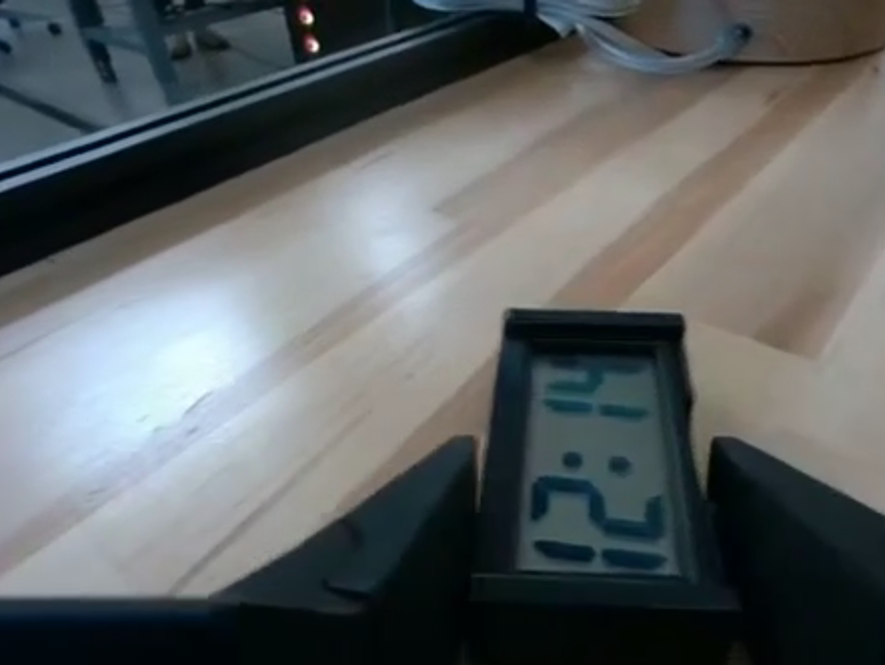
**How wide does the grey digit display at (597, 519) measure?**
Approximately 0.9in.

